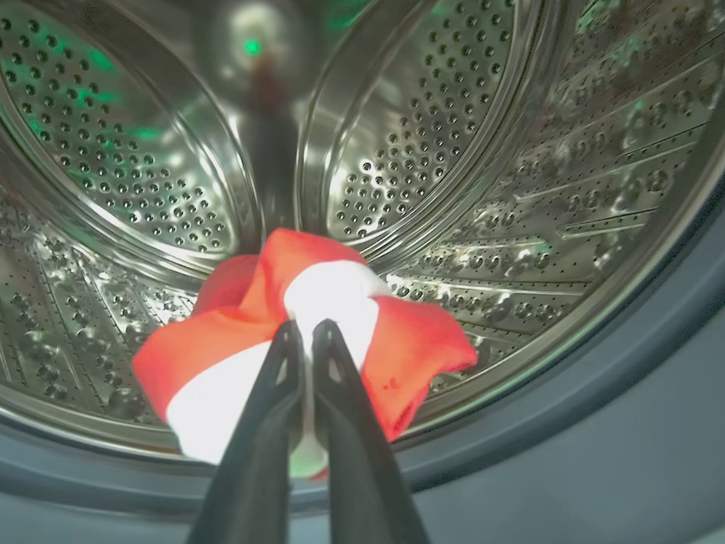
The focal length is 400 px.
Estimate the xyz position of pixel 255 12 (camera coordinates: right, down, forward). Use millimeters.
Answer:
(-80, -196, 303)

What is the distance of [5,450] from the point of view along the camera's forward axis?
0.531ft

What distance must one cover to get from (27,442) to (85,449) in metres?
0.03

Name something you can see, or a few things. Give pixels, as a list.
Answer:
- steel drum [109,168]

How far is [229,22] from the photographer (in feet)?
1.00

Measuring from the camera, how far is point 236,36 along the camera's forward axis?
31.2cm

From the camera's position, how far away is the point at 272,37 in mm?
314

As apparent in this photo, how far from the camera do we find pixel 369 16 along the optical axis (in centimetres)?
31.5

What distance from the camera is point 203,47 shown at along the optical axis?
0.32 meters

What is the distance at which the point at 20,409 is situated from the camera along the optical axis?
0.580 ft

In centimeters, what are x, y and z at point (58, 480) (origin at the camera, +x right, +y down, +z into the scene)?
(-14.1, 9.7, 16.3)

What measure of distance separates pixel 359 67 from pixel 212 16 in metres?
0.12

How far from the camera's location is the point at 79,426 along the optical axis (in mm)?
182
